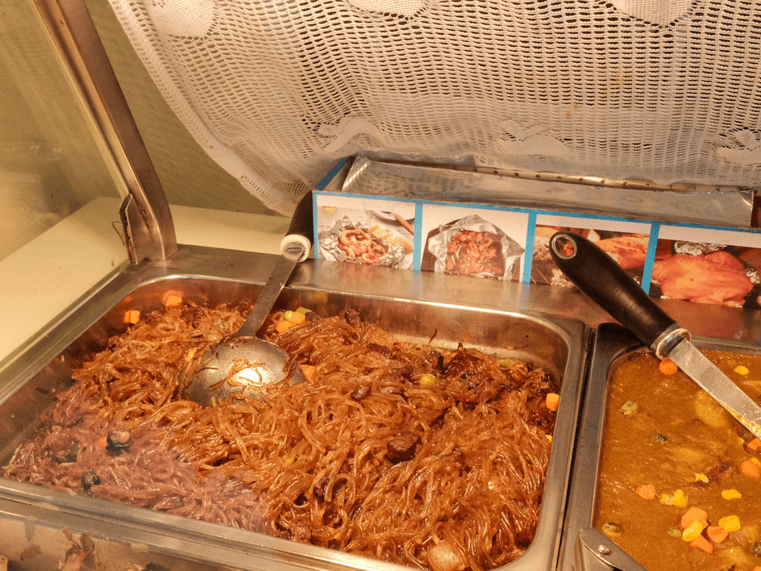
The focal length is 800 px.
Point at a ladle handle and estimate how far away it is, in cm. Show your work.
Pixel: (282, 266)
Opposite edges: (247, 336), (310, 193)
Span in the image = sqrt((310 - 247)**2 + (336 - 193)**2) = 156 px
Real span ~ 10.5 cm
Depth = focal length * real span / span in the image = 800 * 10.5 / 156 = 53.8 cm
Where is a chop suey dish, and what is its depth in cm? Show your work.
Pixel: (313, 438)
Opposite edges: (47, 413), (546, 463)
Span in the image = sqrt((546 - 47)**2 + (463 - 413)**2) = 501 px
Real span ~ 27.0 cm
Depth = focal length * real span / span in the image = 800 * 27.0 / 501 = 43.1 cm
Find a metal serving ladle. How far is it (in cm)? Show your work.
Pixel: (246, 348)
Opposite edges: (208, 406), (310, 196)
Span in the image = sqrt((310 - 208)**2 + (406 - 196)**2) = 233 px
Real span ~ 13.8 cm
Depth = focal length * real span / span in the image = 800 * 13.8 / 233 = 47.4 cm
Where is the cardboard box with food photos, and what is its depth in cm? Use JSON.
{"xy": [530, 236], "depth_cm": 49.2}
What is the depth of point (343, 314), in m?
0.526
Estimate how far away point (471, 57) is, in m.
0.419
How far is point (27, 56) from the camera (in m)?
0.455
